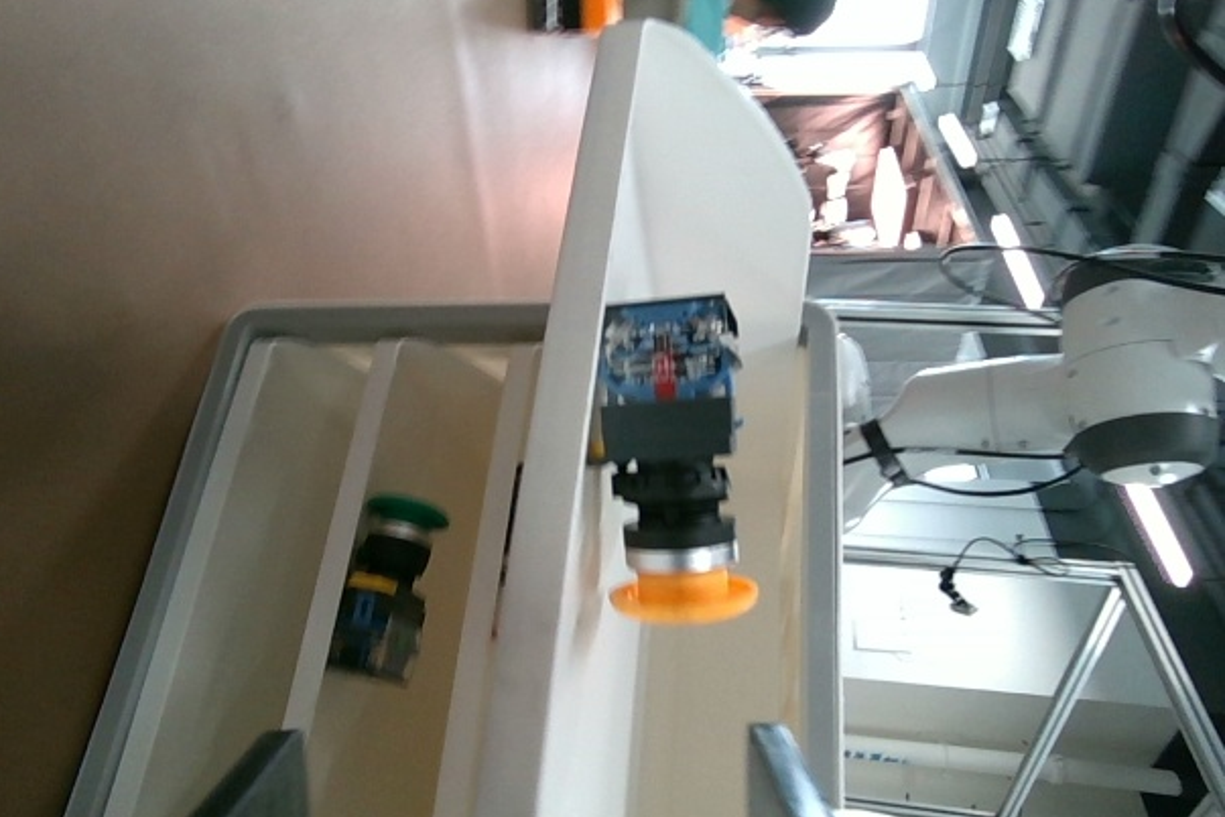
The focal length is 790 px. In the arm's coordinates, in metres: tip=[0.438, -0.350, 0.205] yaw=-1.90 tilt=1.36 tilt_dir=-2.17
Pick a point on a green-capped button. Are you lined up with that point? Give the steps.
Green-capped button: pixel (389, 584)
Spot straight below the gripper: (524, 746)
Gap right in the image ≈ 0.138 m (as if seen from straight overhead; perspective puts the point's pixel left of the landing spot)
Gap up in the image ≈ -0.050 m (as if seen from straight overhead; perspective puts the point's pixel above the landing spot)
Image right, in the arm's axes = (cos(yaw), sin(yaw)) = (cos(-1.90), sin(-1.90)) = (-0.323, -0.946)
Image up, in the arm's axes = (-sin(yaw), cos(yaw)) = (0.946, -0.323)
Move = gap right · image right + gap up · image up = 0.138 · (-0.323, -0.946) + (-0.050) · (0.946, -0.323) = (-0.092, -0.114) m
Target = tip + move = (0.438, -0.350) + (-0.092, -0.114) = (0.346, -0.464) m
Length of the move = √((-0.092)² + (-0.114)²) = 0.146 m
Lined up (within 0.02 m)? 0.146 ≥ 0.02, so no
